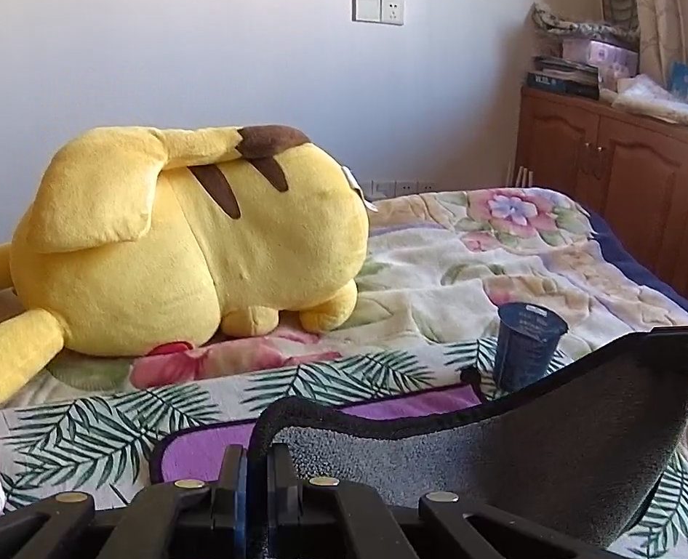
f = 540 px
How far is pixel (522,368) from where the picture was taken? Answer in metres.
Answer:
0.467 metres
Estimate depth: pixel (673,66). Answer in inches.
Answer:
57.1 inches
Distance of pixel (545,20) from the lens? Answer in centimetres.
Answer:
167.1 centimetres
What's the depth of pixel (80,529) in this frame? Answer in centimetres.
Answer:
7.5 centimetres
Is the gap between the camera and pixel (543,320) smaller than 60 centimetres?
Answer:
Yes
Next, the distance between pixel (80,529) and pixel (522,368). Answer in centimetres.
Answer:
44.5 centimetres
